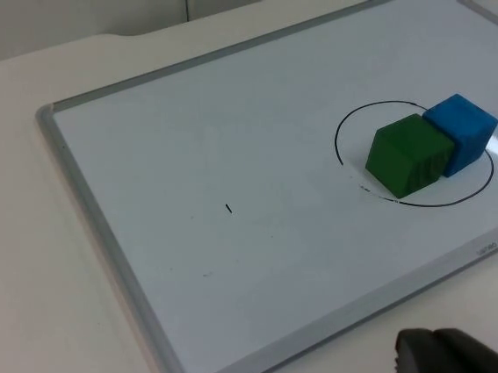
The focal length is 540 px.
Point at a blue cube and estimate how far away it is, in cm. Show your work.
Position in the image: (467, 125)
Endpoints: (443, 101), (477, 158)
Size in the image = √((477 - 443)² + (158 - 101)²) = 66 px
Actual size ≈ 6.5 cm
Depth = focal length · actual size / size in the image = 540 · 6.5 / 66 = 53.2 cm
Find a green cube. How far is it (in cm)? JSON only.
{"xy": [411, 153], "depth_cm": 47.7}
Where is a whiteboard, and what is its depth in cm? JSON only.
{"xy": [253, 240], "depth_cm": 48.2}
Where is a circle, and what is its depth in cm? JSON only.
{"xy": [356, 131], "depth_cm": 57.3}
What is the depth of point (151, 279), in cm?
45.9
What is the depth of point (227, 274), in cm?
46.0
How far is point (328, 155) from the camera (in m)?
0.550
